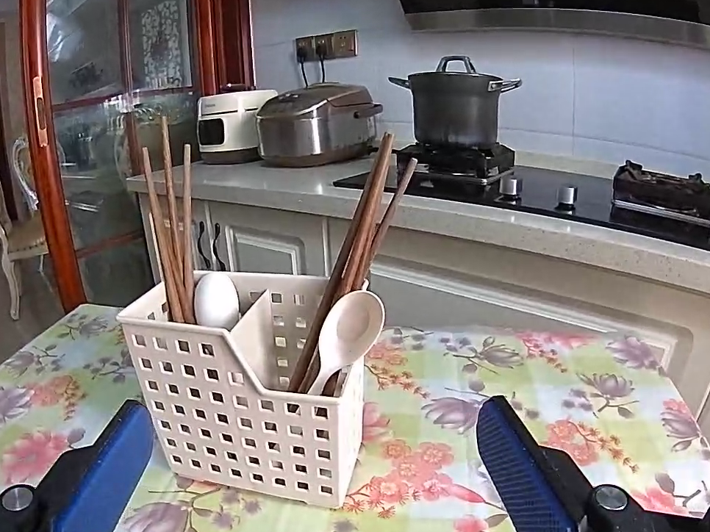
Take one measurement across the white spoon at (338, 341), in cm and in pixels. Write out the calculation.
Actual span ≈ 3.1 cm
Edges: (321, 330), (362, 357)
Apparent span = √((362 - 321)² + (357 - 330)²) = 49 px
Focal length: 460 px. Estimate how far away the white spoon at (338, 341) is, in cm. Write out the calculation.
Depth = focal length · actual span / apparent span = 460 · 3.1 / 49 = 29.1 cm
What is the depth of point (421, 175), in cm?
92.5
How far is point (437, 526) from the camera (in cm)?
27.9
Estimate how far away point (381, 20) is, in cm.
121.5
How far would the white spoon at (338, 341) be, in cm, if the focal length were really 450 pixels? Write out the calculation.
Depth = focal length · actual span / apparent span = 450 · 3.1 / 49 = 28.5 cm
